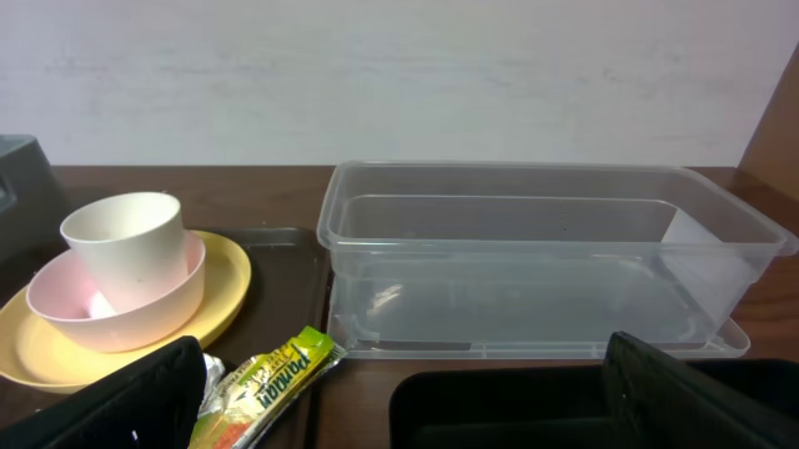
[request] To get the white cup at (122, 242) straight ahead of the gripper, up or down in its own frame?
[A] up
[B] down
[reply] [B]
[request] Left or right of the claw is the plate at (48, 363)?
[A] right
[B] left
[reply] [B]
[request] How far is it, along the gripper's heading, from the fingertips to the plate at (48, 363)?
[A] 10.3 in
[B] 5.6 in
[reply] [B]
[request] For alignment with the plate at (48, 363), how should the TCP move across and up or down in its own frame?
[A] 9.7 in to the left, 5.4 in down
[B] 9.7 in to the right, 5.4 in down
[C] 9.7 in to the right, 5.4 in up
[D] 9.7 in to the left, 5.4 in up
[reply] [A]
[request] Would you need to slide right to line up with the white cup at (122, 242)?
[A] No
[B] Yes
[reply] [A]
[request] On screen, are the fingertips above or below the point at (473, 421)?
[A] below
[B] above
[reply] [B]
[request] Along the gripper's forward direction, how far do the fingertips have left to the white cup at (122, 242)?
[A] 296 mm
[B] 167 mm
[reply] [B]
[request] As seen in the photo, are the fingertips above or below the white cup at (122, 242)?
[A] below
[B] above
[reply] [A]
